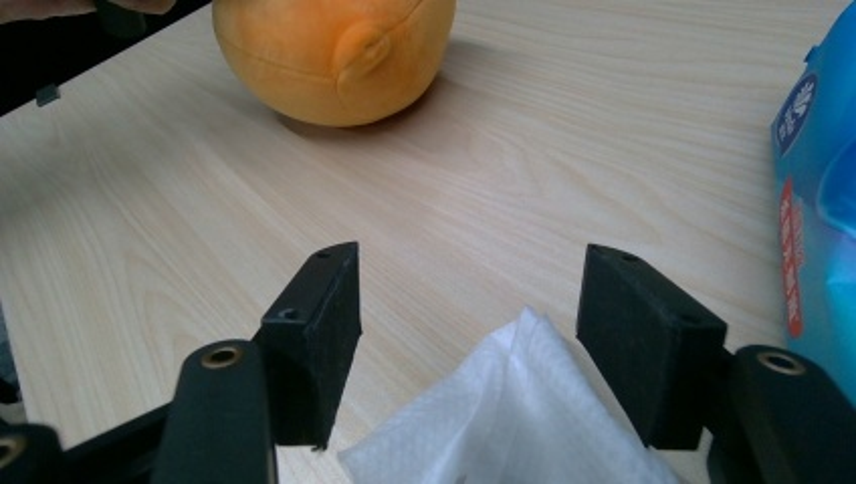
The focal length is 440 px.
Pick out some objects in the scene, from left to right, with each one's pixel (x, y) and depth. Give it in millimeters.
- orange plush toy: [332, 63], 217 mm
- white tissue: [519, 408], 130 mm
- blue plastic package: [814, 130], 138 mm

